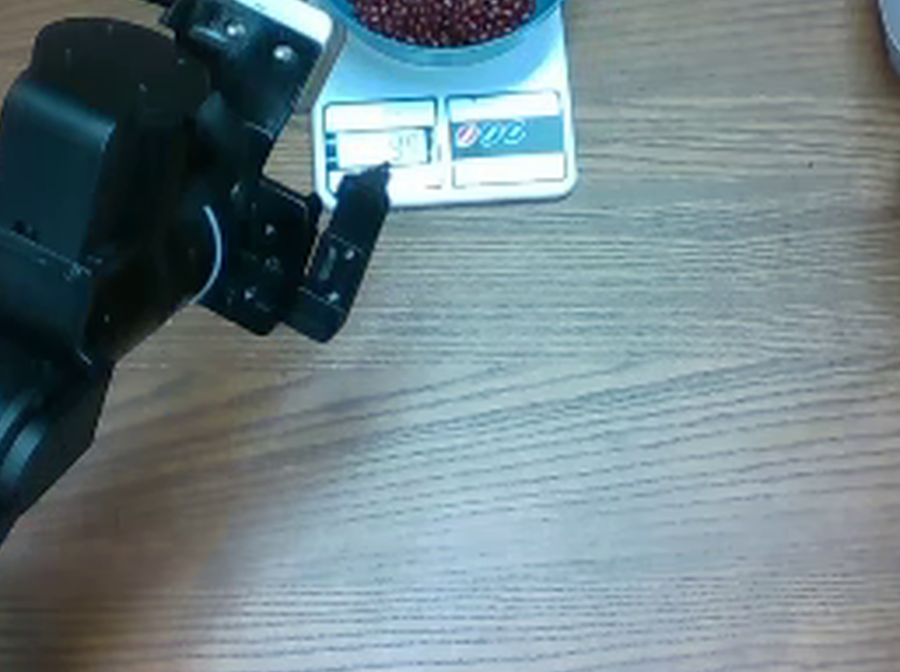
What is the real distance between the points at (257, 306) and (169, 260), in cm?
6.6
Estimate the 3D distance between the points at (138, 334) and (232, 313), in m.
0.079
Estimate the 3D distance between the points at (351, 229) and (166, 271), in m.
0.090
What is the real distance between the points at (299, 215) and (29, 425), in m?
0.158
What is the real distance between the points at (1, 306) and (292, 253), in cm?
13.3
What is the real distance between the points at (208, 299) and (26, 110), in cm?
17.2
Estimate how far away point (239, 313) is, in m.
0.628
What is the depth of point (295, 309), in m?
0.642
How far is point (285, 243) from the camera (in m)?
0.609
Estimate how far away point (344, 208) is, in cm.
62.6
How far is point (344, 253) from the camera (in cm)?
62.5
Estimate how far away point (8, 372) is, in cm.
46.9
